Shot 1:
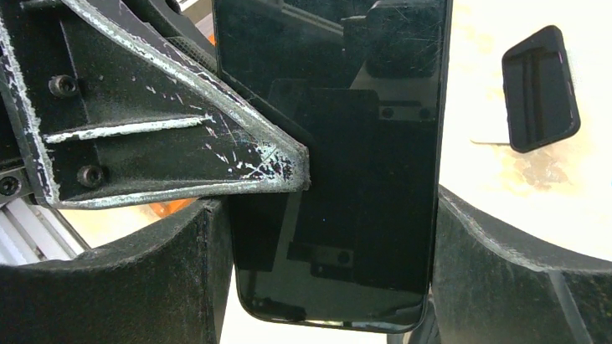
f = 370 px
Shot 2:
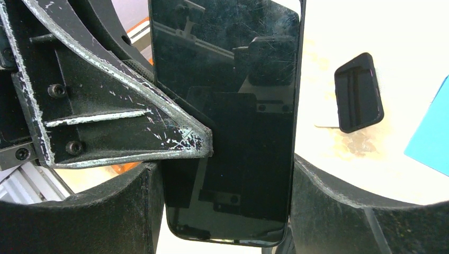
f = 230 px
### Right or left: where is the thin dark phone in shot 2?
Right.

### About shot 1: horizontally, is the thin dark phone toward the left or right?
Right.

